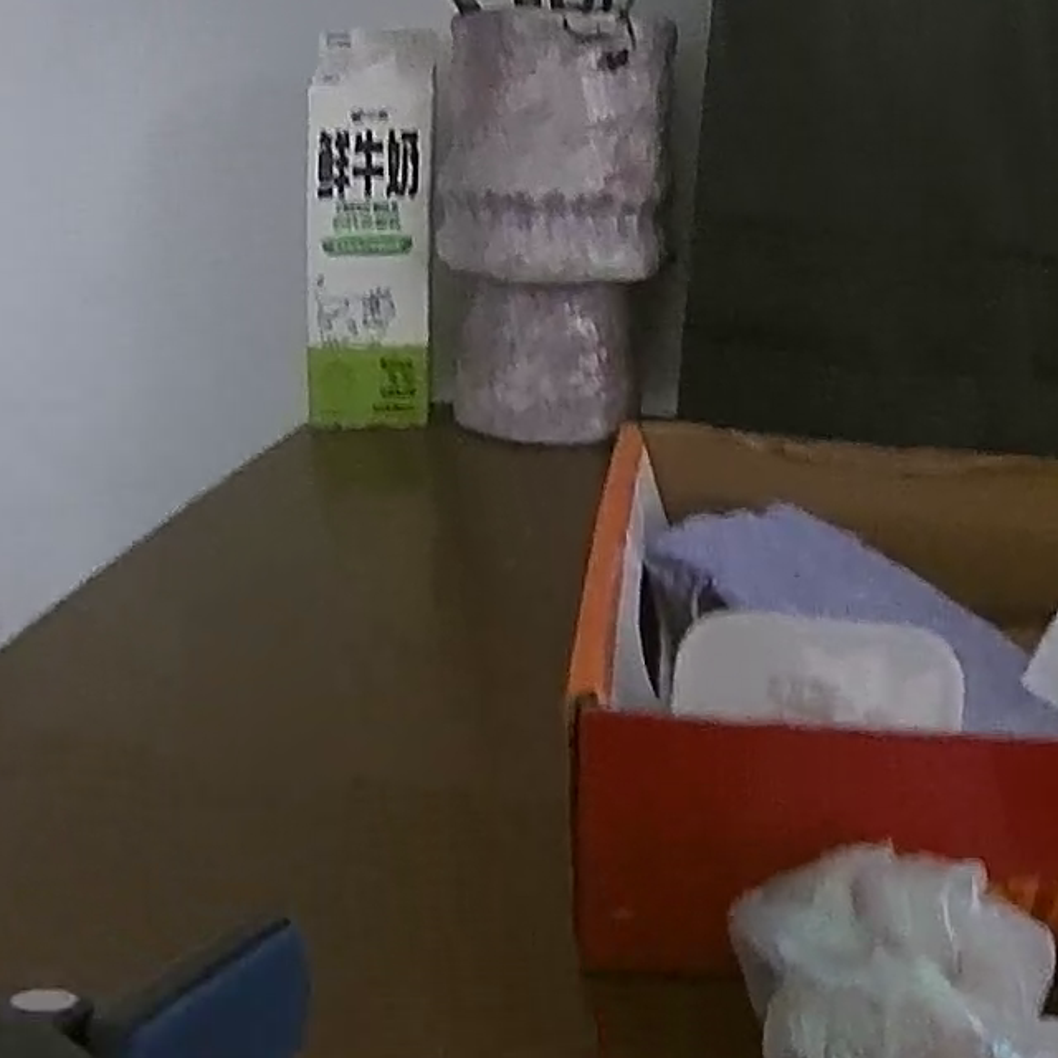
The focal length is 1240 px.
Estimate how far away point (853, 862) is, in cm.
24.2
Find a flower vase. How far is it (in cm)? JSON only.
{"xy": [552, 106], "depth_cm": 60.0}
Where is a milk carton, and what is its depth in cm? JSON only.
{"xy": [369, 91], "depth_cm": 63.0}
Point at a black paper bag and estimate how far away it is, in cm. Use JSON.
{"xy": [939, 136], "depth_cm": 59.9}
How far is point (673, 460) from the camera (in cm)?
46.1
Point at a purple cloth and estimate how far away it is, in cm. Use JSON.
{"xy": [782, 562], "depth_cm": 40.6}
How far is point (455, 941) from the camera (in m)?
0.291
